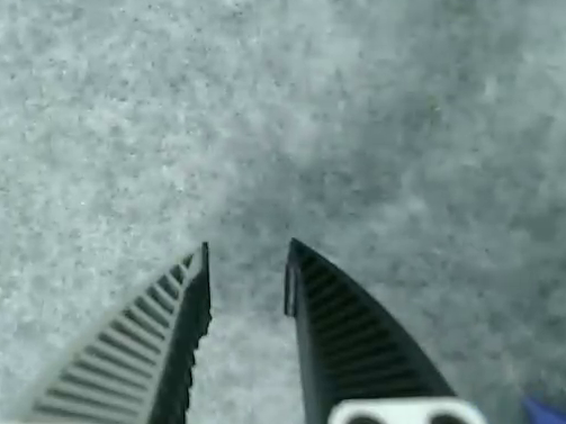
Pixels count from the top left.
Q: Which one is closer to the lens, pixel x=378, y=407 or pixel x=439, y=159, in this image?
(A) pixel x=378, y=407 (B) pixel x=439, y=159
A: A
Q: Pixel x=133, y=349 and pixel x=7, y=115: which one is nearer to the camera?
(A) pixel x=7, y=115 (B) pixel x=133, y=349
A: B
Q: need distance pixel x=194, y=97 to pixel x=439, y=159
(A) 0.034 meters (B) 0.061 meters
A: B
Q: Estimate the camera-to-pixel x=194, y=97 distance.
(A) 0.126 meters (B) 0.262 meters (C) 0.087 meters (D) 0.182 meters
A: A
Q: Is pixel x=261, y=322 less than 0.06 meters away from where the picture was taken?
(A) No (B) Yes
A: A
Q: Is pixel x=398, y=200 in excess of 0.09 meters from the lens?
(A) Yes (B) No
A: A
